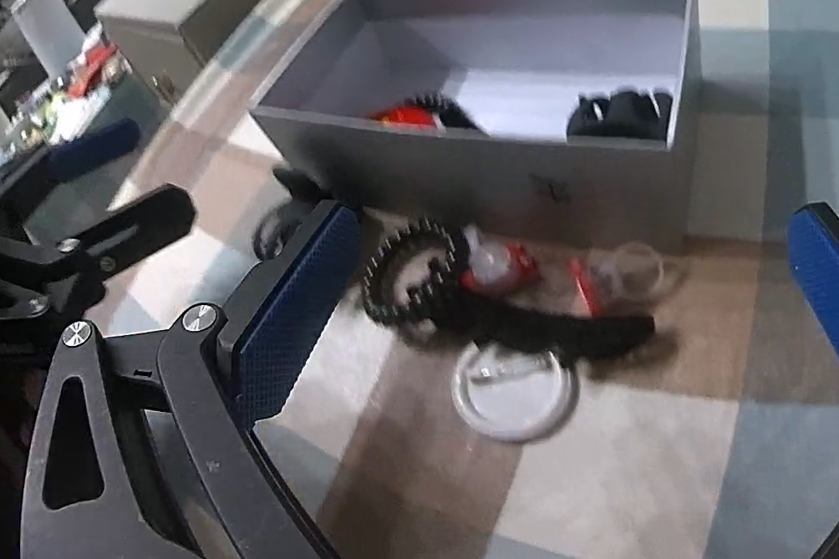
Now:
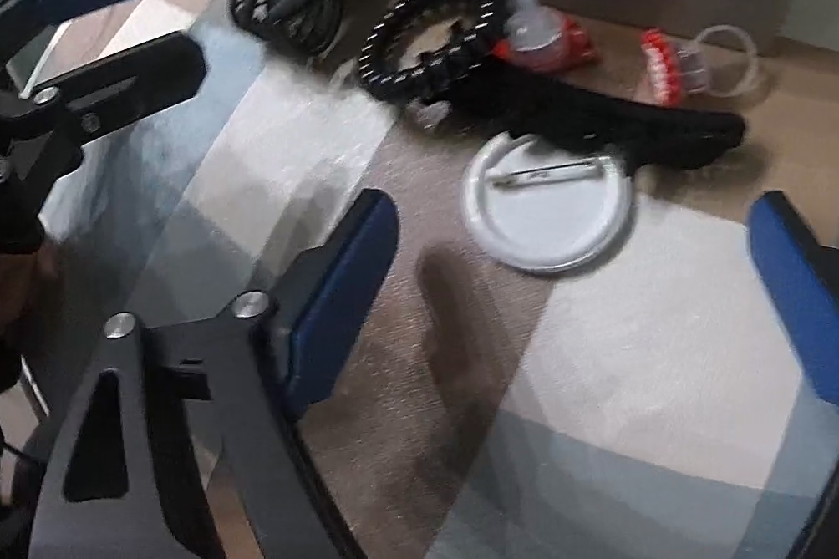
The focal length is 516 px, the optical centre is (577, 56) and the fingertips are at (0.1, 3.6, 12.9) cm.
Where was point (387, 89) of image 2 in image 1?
[386, 318]
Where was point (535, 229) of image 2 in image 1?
[505, 410]
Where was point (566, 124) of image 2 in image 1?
[519, 333]
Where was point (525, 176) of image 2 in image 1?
[494, 373]
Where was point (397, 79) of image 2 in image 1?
[392, 313]
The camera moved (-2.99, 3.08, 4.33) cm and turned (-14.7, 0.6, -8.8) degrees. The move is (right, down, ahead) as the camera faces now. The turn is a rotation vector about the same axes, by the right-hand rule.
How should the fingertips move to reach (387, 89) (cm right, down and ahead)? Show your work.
In image 1: (386, 318)
Lens distortion: too large to triangulate
Estimated depth: about 13.3 cm
Right of the camera: about -5.2 cm
Down from the camera: about 0.9 cm
From the fingertips = (right, down, depth) - fingertips = (-5.2, 0.9, 13.3) - (0.1, 3.6, 12.9) = (-5.3, -2.7, 0.4) cm
Is that point where the fingertips would close? no
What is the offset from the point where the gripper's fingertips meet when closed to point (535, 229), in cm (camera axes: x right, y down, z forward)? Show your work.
In image 1: (505, 410)
Lens distortion: too large to triangulate
Estimated depth: about 12.2 cm
Right of the camera: about -1.0 cm
Down from the camera: about 4.3 cm
From the fingertips = (right, down, depth) - fingertips = (-1.0, 4.3, 12.2) - (0.1, 3.6, 12.9) = (-1.1, 0.7, -0.7) cm
Is that point where the fingertips would close? yes
